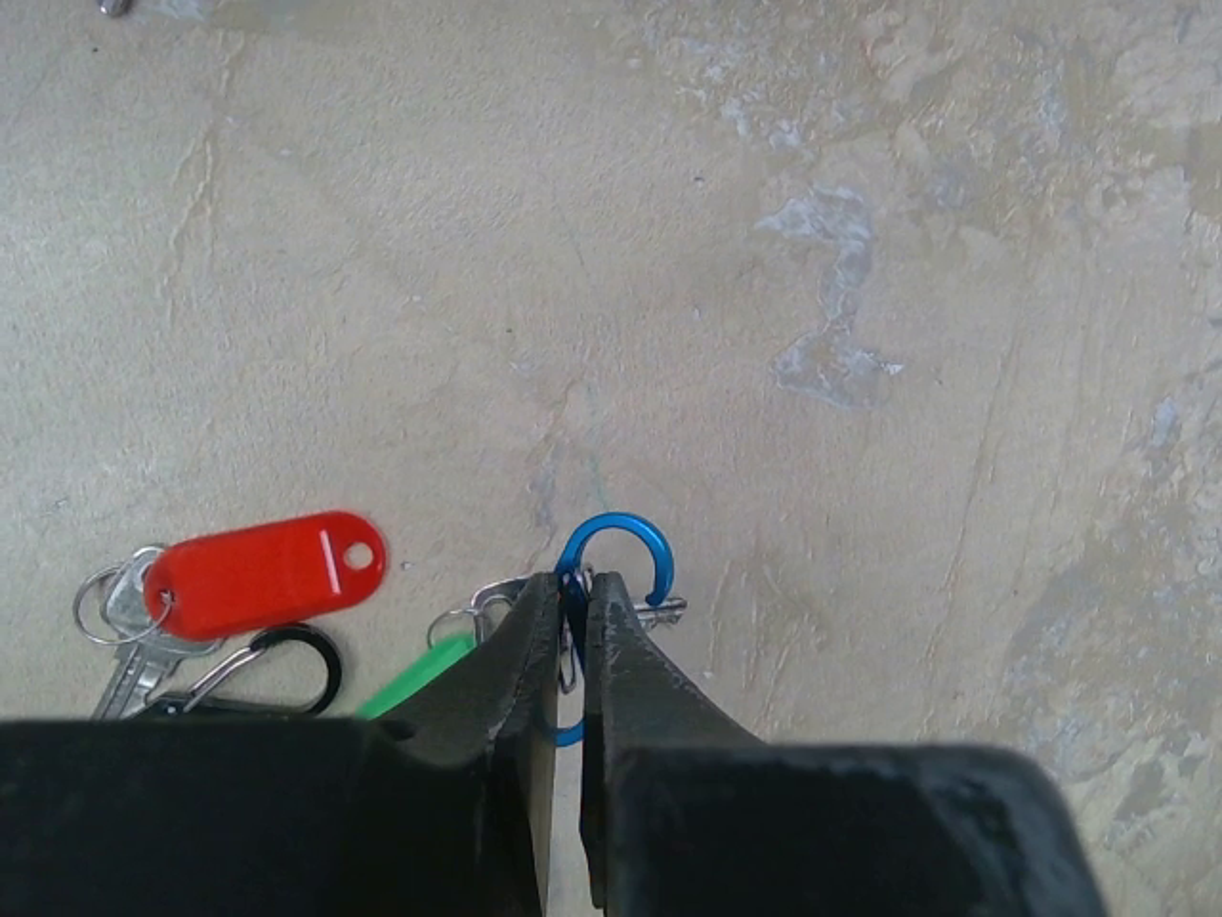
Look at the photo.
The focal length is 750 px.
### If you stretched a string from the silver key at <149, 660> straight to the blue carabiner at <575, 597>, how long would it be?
~0.099 meters.

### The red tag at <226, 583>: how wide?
~0.021 meters.

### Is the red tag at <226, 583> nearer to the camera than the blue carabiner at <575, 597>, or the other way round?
The blue carabiner.

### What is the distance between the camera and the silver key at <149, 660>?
~0.157 meters.

